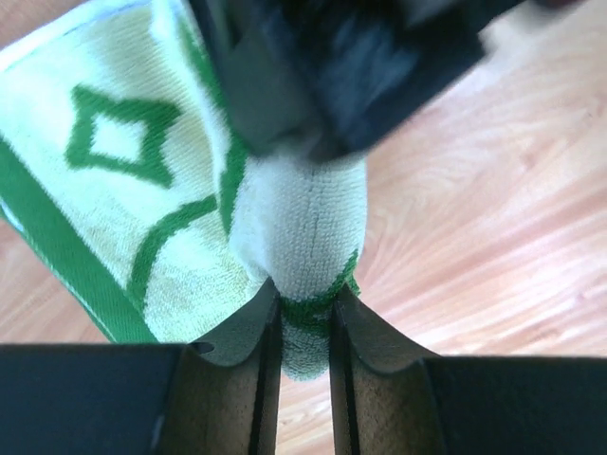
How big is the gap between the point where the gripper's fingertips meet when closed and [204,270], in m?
0.042

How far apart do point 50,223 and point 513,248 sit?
190 millimetres

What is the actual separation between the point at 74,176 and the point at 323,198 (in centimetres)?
9.2

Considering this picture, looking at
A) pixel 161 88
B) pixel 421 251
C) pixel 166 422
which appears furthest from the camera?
pixel 421 251

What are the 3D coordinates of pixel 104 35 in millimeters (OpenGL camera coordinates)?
(-62, 59, -110)

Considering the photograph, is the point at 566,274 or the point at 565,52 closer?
the point at 565,52

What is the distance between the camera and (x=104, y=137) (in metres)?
0.122

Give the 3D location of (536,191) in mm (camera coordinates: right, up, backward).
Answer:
(93, 16, -151)

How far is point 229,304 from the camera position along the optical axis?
159 mm

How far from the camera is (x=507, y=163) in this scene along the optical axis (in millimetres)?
145

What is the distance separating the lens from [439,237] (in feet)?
0.531

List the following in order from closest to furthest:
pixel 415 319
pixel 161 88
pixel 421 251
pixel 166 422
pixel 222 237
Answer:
pixel 166 422, pixel 161 88, pixel 222 237, pixel 421 251, pixel 415 319

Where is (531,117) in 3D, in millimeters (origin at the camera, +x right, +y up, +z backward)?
(82, 42, -135)

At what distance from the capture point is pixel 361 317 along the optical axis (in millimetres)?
98

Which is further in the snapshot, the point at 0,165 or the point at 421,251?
the point at 421,251

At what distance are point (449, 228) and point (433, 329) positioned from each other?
61 mm

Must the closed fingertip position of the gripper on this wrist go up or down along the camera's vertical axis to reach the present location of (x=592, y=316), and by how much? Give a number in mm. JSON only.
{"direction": "down", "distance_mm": 24}

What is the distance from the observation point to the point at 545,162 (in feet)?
0.474

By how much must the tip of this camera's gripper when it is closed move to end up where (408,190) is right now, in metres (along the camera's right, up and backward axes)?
(0.041, 0.037, -0.001)

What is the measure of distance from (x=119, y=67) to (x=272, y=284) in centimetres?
8.4

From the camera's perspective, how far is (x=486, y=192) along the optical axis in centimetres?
15.1

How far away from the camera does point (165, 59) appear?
114 millimetres

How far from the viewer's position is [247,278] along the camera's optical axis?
0.151 meters

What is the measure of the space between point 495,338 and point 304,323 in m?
0.132

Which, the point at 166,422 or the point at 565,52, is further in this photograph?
the point at 565,52

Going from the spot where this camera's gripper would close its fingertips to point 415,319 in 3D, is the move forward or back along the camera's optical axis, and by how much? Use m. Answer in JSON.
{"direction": "forward", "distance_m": 0.038}

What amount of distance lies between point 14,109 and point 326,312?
0.119 metres
